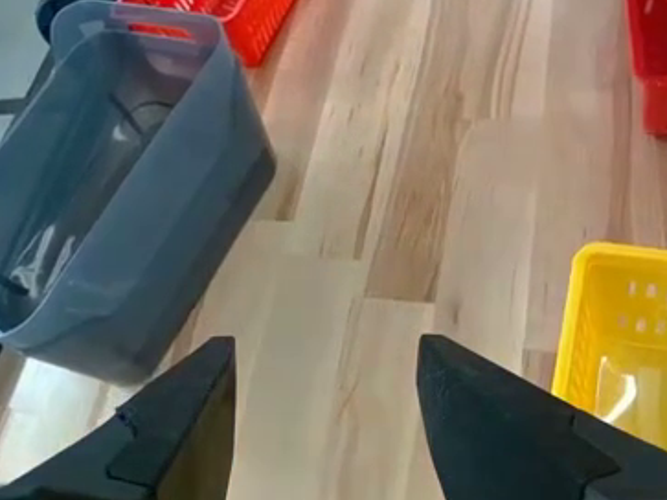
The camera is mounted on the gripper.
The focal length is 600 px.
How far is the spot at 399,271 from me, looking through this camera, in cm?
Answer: 32.2 centimetres.
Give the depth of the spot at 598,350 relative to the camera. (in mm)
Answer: 265 millimetres.
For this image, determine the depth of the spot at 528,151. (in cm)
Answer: 33.6 centimetres.
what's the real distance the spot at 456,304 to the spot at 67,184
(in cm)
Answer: 27.3 centimetres.
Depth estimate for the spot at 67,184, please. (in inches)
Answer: 15.7 inches.
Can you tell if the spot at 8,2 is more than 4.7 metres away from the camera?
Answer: Nope.
